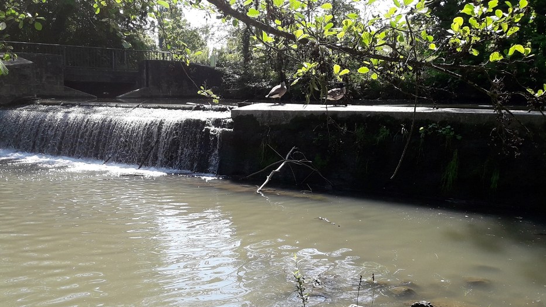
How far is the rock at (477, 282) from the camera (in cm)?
435.7
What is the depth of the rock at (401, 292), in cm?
413.7
